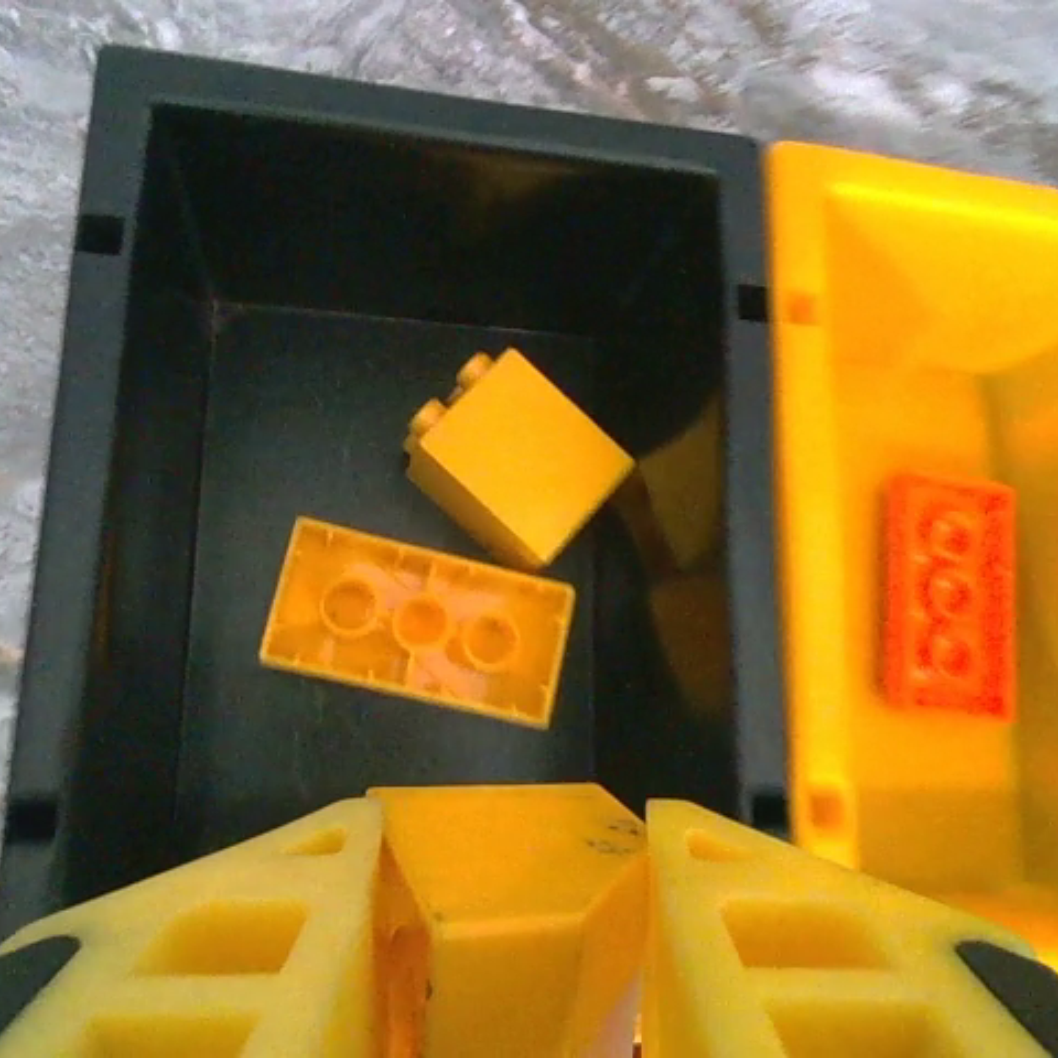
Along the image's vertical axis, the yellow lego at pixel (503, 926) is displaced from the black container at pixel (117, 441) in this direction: down.
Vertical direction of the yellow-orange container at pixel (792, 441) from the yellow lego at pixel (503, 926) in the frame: up
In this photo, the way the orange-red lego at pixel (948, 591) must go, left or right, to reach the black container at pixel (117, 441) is left.
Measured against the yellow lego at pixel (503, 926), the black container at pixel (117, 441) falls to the left in the image.
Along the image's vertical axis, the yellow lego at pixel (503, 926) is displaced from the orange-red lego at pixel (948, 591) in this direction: down.
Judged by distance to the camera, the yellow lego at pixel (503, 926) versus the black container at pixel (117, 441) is closer.
